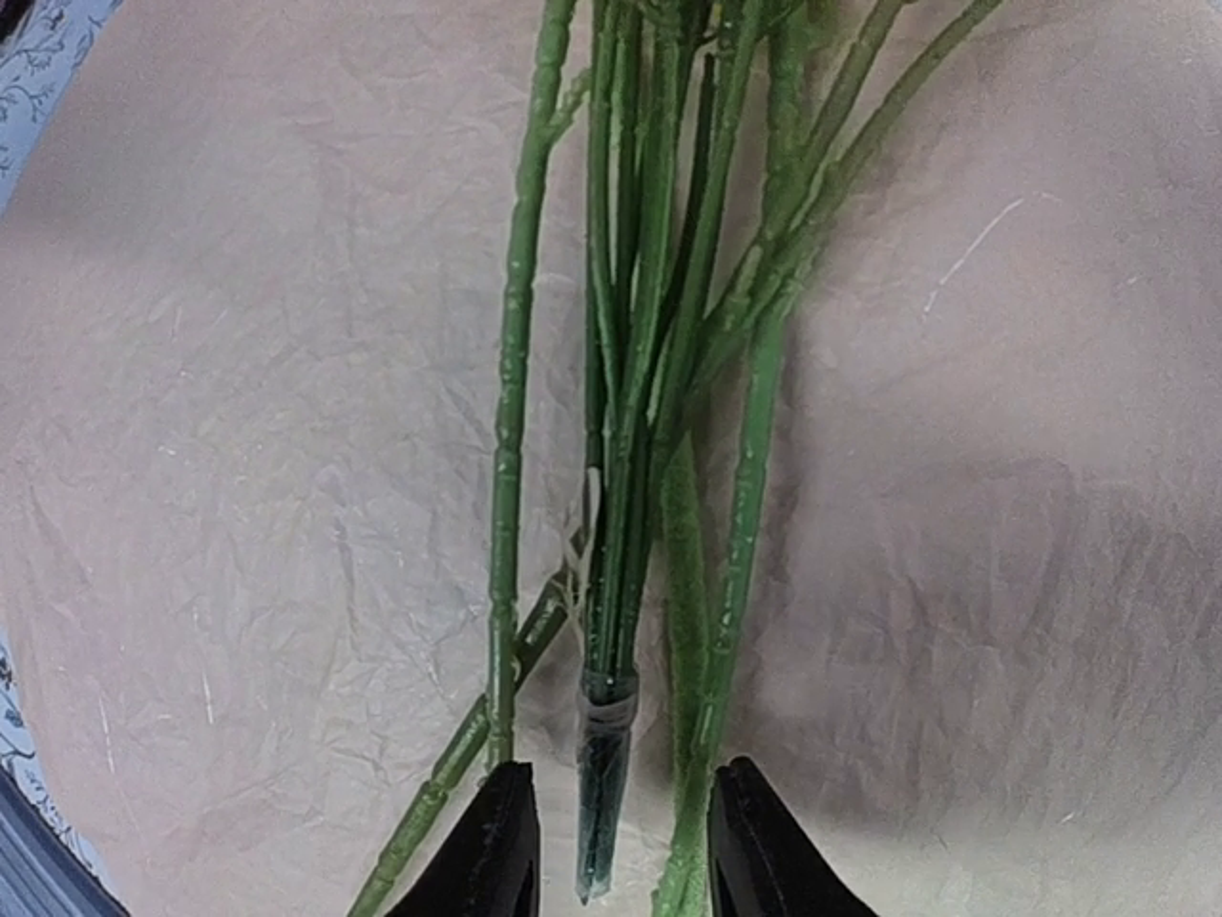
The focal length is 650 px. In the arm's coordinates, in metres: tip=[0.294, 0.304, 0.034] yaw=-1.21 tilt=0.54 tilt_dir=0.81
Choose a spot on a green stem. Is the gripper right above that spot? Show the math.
Green stem: pixel (531, 151)
Spot straight below the gripper: (652, 734)
Error right in the picture ≈ -0.021 m
Error up in the picture ≈ 0.116 m
Picture right, in the arm's axes = (cos(yaw), sin(yaw)) = (cos(-1.21), sin(-1.21)) = (0.353, -0.936)
Picture up, in the arm's axes = (-sin(yaw), cos(yaw)) = (0.936, 0.353)
Move = error right × picture right + error up × picture up = -0.021 × (0.353, -0.936) + 0.116 × (0.936, 0.353) = (0.101, 0.061) m
New position = tip + move = (0.294, 0.304) + (0.101, 0.061) = (0.395, 0.365) m
Distance to move = √(0.101² + 0.061²) = 0.118 m
Lined up (within 0.02 m)? 0.118 ≥ 0.02, so no
